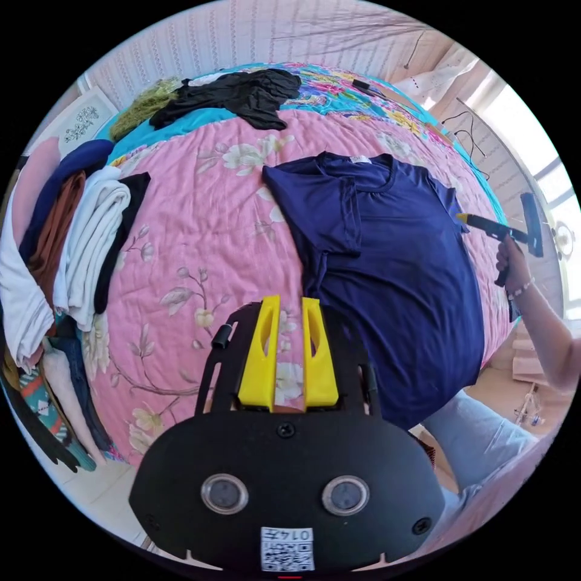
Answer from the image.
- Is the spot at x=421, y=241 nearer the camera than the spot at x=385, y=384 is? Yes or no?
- no
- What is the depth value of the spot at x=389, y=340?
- 26.7 centimetres
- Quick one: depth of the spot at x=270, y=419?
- 4.9 centimetres
